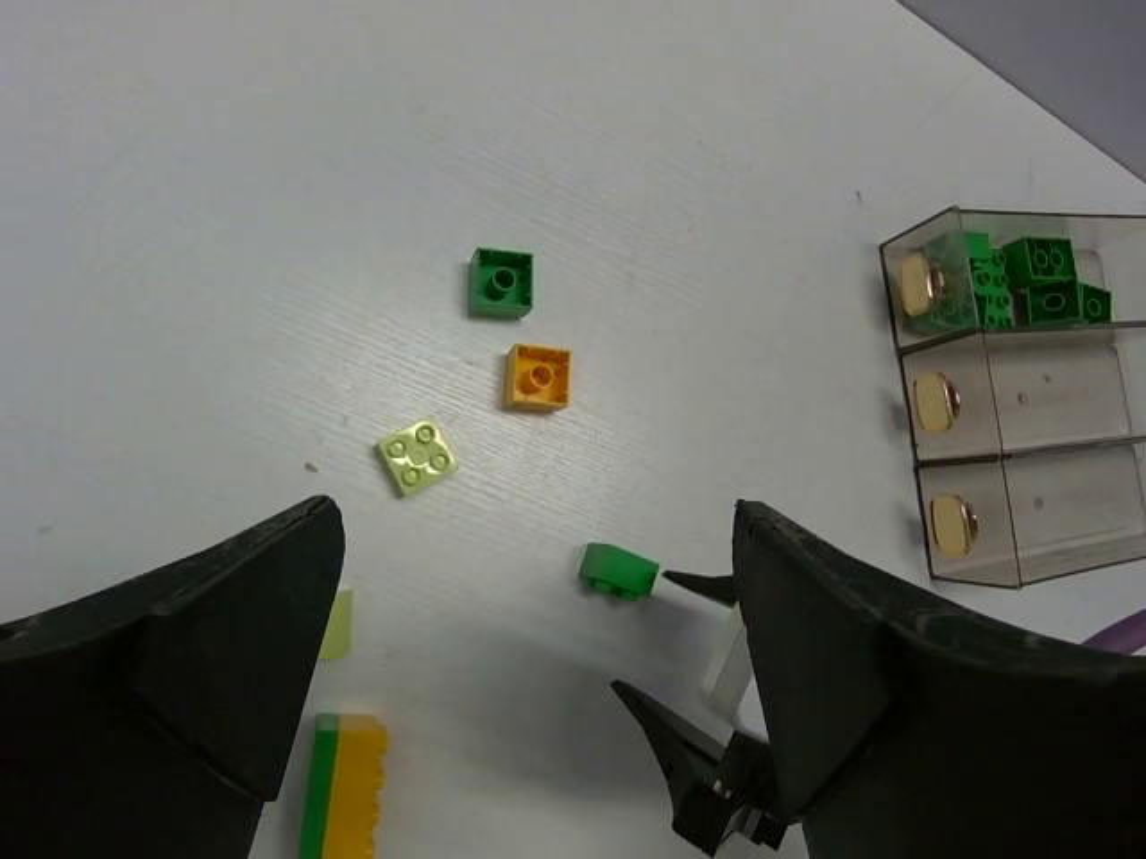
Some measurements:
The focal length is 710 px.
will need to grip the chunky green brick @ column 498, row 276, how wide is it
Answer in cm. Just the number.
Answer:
3.5
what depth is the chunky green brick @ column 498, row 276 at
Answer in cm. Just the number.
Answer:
38.8
